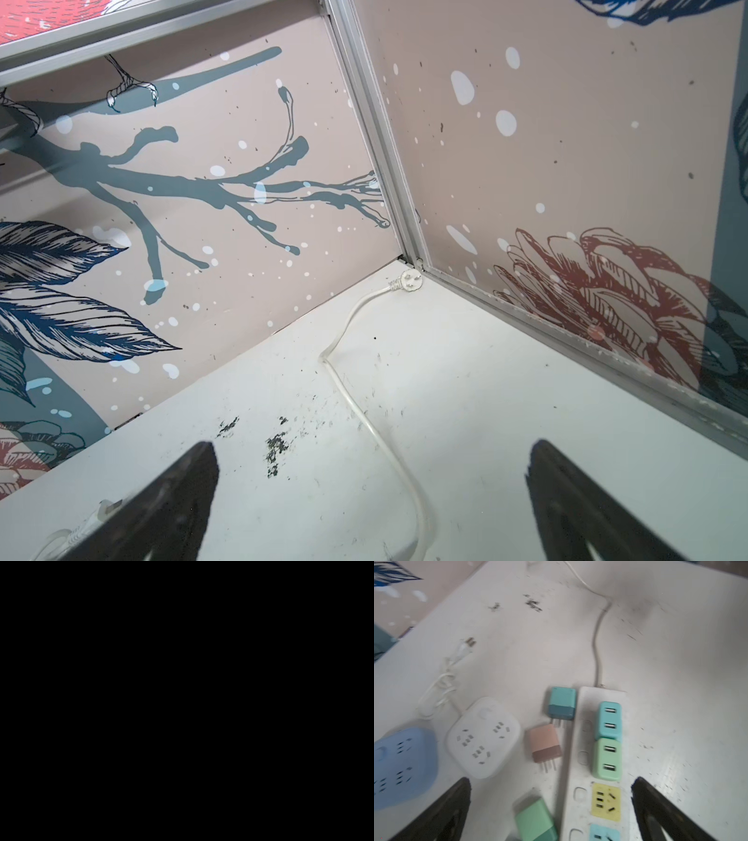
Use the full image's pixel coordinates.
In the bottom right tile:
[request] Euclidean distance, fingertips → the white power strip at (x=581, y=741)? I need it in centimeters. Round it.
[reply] 15 centimeters
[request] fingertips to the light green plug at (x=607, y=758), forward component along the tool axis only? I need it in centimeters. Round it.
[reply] 7 centimeters
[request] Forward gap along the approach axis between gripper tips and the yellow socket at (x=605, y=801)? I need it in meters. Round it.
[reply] 0.06 meters
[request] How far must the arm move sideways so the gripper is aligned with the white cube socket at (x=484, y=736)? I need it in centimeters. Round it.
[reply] left 10 centimeters
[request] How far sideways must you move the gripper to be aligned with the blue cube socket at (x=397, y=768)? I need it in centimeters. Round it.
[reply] left 22 centimeters
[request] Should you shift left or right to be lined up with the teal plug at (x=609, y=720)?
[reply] right
